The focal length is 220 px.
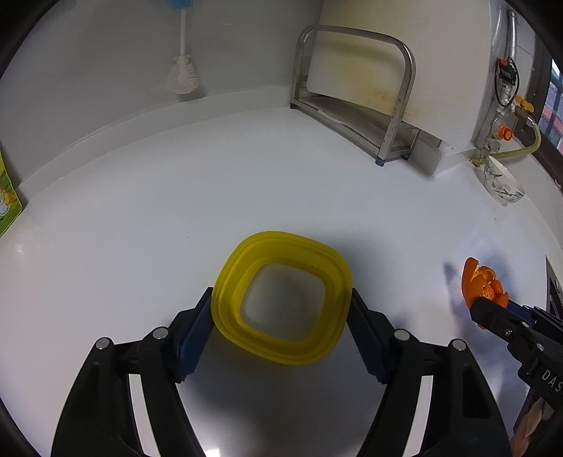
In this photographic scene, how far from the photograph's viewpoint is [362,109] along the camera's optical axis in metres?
0.28

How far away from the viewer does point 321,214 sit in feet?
0.59

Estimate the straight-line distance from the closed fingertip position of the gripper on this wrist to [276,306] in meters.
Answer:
0.009

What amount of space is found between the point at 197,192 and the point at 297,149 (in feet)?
0.43

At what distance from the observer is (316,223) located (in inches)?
6.86

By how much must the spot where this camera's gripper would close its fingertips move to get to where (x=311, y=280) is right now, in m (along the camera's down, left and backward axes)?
(-0.005, -0.021, -0.012)

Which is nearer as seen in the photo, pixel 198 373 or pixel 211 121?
pixel 198 373

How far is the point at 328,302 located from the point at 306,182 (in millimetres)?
126

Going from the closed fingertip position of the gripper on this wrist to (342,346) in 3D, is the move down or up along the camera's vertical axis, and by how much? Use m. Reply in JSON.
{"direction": "down", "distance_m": 0.032}

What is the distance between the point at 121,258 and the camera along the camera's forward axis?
13.6cm

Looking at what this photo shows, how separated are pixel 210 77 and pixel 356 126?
23.1cm

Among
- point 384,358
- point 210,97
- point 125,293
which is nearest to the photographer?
point 384,358

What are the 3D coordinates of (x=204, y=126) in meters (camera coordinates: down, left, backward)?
(-0.165, 0.115, -0.280)

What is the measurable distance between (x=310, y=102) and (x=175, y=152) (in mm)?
234

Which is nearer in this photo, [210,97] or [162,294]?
[162,294]

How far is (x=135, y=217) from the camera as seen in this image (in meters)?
0.16

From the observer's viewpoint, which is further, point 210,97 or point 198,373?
point 210,97

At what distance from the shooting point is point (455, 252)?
169 millimetres

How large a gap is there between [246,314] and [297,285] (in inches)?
1.50

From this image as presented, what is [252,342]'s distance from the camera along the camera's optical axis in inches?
3.81

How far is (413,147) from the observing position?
0.26 meters

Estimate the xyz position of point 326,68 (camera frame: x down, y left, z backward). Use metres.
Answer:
(-0.256, -0.069, -0.252)

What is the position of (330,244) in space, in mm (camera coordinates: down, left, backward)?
(7, -38, -162)

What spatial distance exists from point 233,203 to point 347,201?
104mm

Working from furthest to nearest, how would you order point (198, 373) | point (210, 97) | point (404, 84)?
point (210, 97) → point (404, 84) → point (198, 373)

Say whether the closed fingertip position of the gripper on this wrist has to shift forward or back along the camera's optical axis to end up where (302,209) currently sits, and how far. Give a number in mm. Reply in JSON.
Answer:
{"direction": "forward", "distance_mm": 53}

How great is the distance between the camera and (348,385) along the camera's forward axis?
9.9cm
